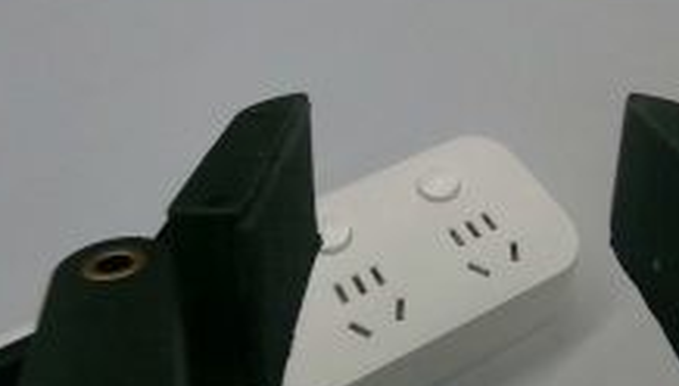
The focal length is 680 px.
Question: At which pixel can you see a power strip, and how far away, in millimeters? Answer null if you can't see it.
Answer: (431, 256), 219 millimetres

